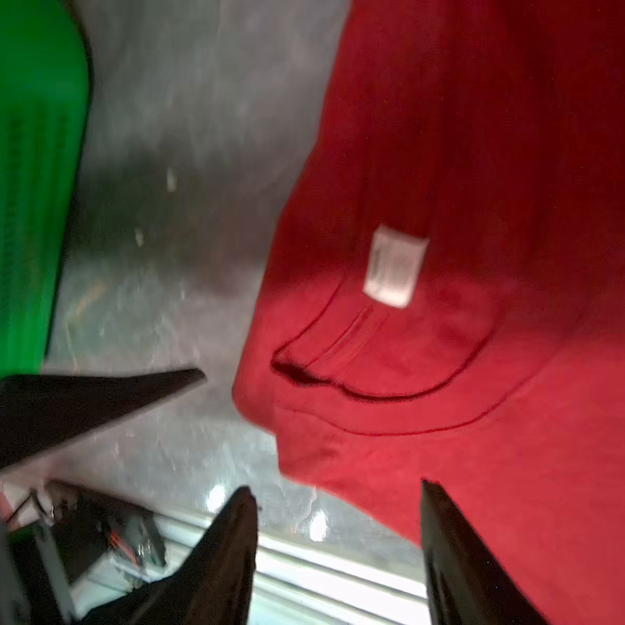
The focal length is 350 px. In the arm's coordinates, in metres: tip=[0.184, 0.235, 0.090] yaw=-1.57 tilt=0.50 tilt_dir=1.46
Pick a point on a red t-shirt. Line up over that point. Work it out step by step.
Red t-shirt: at (601, 374)
Going straight down, the gripper lands at: (412, 374)
Error right in the picture: about 0.064 m
Error up in the picture: about 0.016 m
Picture right, in the arm's axes = (cos(yaw), sin(yaw)) = (cos(-1.57), sin(-1.57)) = (0.001, -1.000)
Picture up, in the arm's axes = (-sin(yaw), cos(yaw)) = (1.000, 0.001)
Move = error right * picture right + error up * picture up = 0.064 * (0.001, -1.000) + 0.016 * (1.000, 0.001) = (0.016, -0.064) m
Goal = tip + move = (0.184, 0.235) + (0.016, -0.064) = (0.200, 0.171) m
Length of the move = sqrt(0.016^2 + (-0.064)^2) = 0.066 m
Lined up before moving (within 0.02 m)? 0.066 >= 0.02, so no
